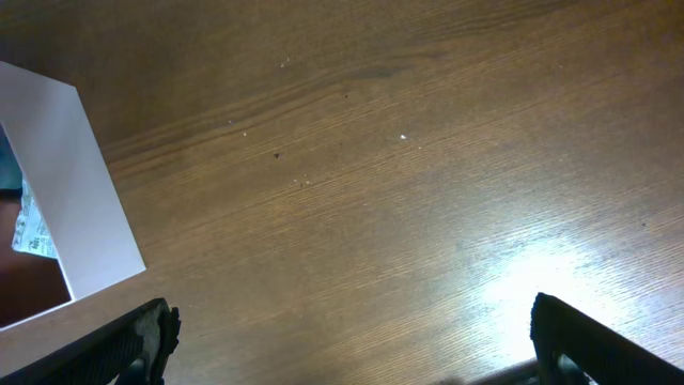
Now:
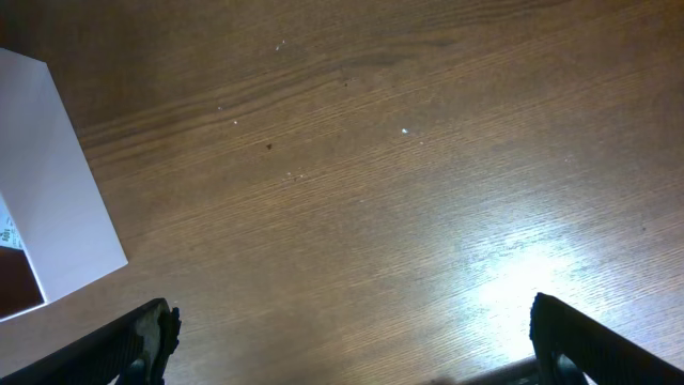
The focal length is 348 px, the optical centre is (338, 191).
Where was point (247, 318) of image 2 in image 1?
[258, 320]
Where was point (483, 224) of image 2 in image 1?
[483, 223]
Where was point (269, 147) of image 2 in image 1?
[277, 156]
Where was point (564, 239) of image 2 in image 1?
[564, 236]
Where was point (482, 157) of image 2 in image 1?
[479, 159]
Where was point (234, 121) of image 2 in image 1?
[244, 133]
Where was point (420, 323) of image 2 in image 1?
[426, 323]
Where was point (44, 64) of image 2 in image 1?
[73, 88]
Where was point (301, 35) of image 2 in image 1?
[304, 53]
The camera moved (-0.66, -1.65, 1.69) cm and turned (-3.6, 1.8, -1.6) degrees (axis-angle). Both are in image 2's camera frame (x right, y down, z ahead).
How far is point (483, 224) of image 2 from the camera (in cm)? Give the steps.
Match in image 1: (483, 223)
Lens distortion: small
Without the rotation = (483, 223) rotated by (3.6, -1.8, 1.6) degrees = (469, 205)
Disparity in y = 205 - 224 = -19 px
Pixels from centre = 205 - 191 = 14 px
Depth = (focal length * move down - pixels from centre * move ahead) / disparity = (348 * (-1.65) - 14 * 1.69) / (-19) = (-574.2 - 23.66) / (-19) = -597.86 / (-19) = 31.5 cm
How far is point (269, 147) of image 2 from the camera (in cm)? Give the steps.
Match in image 1: (277, 156)
Lens distortion: small
Without the rotation = (277, 156) rotated by (3.6, -1.8, 1.6) degrees = (266, 132)
Disparity in y = 132 - 147 = -15 px
Pixels from centre = 132 - 191 = -59 px
Depth = (focal length * move down - pixels from centre * move ahead) / disparity = (348 * (-1.65) - (-59) * 1.69) / (-15) = (-574.2 - (-99.71)) / (-15) = -474.49 / (-15) = 31.6 cm
